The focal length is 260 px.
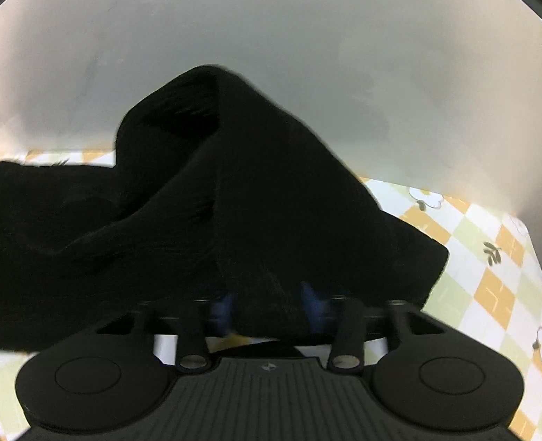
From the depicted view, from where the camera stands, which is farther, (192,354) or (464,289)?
(464,289)

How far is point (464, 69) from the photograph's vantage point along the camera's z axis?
167mm

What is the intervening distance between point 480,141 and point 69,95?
19.42 inches

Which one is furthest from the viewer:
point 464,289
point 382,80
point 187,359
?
point 382,80

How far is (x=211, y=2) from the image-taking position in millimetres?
159

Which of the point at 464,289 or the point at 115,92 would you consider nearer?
the point at 464,289

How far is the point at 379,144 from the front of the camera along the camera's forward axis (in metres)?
0.243

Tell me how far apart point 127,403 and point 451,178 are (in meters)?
0.341

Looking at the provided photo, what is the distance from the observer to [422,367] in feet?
0.156

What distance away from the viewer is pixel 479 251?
19.5cm

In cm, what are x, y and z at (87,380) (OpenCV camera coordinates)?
(-4.1, 3.6, 3.9)

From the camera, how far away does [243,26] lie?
0.176 m

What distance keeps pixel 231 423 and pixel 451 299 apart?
190mm

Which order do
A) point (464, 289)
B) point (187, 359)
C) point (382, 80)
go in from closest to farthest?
point (187, 359) < point (464, 289) < point (382, 80)

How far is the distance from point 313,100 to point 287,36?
0.065 meters

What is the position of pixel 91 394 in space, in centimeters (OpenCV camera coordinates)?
(-3.8, 3.7, 3.5)

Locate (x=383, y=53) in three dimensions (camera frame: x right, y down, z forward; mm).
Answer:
(99, -147, 178)

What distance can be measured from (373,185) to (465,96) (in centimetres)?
14.4

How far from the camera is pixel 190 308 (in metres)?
0.083

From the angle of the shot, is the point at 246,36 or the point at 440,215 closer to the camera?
the point at 246,36

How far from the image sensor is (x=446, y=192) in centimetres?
25.3

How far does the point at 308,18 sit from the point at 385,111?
114mm

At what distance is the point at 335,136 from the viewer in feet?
0.797
